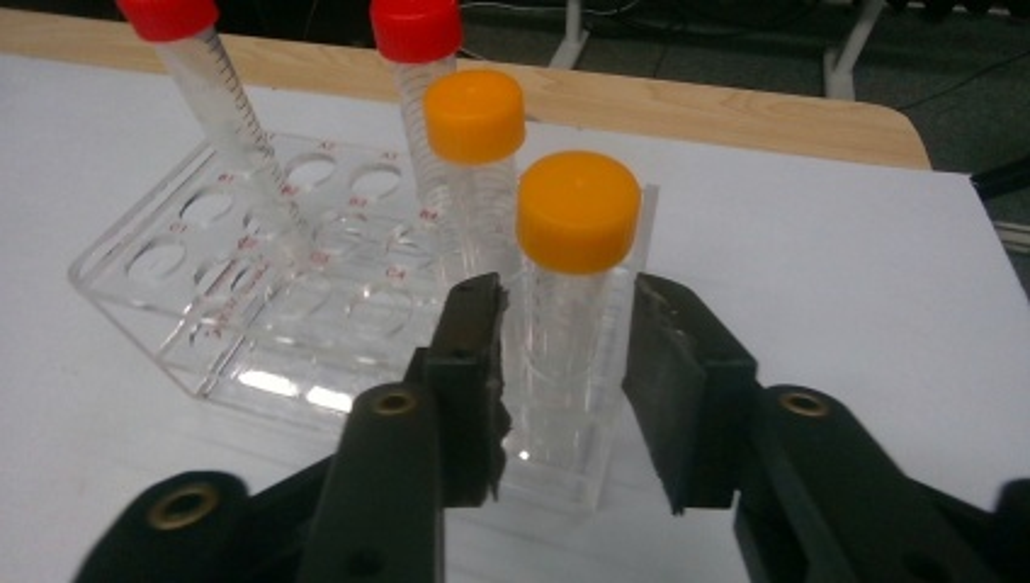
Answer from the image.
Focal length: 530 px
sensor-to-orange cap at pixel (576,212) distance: 3 in.
